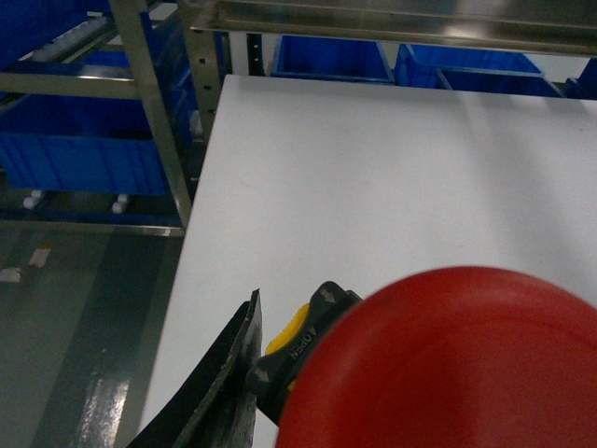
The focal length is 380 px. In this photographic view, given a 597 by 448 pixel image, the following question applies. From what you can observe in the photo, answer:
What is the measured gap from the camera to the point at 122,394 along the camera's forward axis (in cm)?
96.3

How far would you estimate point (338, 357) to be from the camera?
0.06 m

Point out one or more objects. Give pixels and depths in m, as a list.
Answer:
- red button (448, 365): 0.071 m

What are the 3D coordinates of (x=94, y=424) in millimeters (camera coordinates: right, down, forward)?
(-526, 463, 916)

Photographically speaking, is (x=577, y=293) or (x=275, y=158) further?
(x=275, y=158)

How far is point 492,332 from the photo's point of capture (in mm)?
62

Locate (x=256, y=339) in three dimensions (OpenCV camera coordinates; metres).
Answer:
(-0.012, 0.024, 0.085)

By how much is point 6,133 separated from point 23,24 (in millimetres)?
373

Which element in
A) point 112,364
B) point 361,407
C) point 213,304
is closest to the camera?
point 361,407

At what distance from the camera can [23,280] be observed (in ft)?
3.73

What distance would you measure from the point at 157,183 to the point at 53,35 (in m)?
0.38

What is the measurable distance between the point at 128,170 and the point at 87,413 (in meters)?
0.61

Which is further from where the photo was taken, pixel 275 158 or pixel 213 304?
pixel 275 158

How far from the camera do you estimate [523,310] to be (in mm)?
62

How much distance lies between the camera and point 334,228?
38.2 cm

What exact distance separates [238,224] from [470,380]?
0.33 meters

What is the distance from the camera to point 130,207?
1.09 m

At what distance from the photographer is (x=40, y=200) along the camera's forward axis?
0.99 metres
